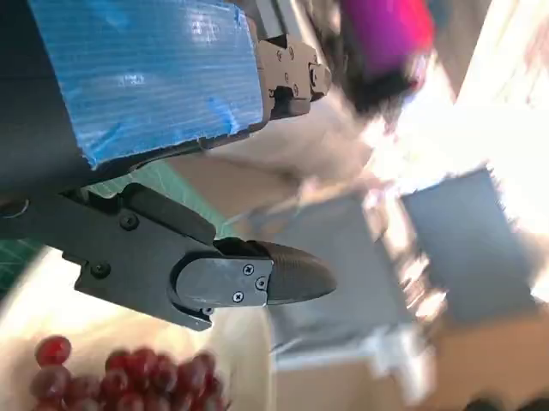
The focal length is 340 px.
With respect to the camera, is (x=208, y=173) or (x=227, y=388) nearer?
(x=227, y=388)

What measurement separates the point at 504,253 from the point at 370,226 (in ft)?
1.597

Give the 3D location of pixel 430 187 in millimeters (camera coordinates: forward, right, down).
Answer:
(1128, 528, -69)

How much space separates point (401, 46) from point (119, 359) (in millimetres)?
1863

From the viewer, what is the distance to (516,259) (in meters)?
1.066

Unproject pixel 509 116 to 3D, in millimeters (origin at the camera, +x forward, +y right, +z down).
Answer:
(3169, 2245, -866)

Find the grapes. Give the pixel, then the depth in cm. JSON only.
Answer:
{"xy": [129, 380], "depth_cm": 20.2}

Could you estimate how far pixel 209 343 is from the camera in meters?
0.325

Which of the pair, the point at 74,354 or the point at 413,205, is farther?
the point at 413,205

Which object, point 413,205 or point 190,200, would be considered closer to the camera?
point 190,200

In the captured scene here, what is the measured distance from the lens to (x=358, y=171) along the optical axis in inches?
120.81

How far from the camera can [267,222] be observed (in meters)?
1.221

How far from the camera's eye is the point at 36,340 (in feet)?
0.658

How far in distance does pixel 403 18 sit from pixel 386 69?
0.257 metres

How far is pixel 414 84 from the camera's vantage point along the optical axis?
5.866ft

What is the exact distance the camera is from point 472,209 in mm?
1091

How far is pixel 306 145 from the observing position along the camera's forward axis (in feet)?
7.446

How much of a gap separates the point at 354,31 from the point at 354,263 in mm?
1279
